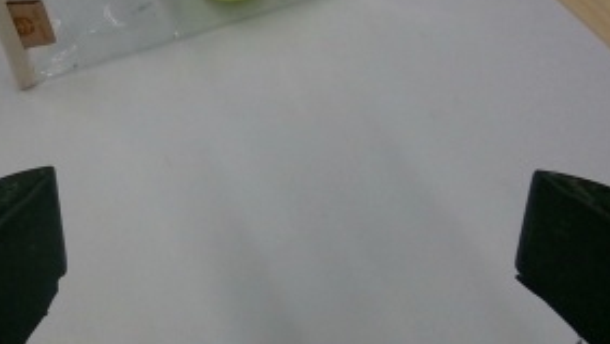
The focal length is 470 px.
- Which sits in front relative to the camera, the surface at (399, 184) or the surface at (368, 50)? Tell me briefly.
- Looks like the surface at (399, 184).
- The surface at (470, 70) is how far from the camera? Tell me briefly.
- Close to 312mm.
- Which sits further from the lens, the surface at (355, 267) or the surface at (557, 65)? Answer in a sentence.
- The surface at (557, 65) is deeper.
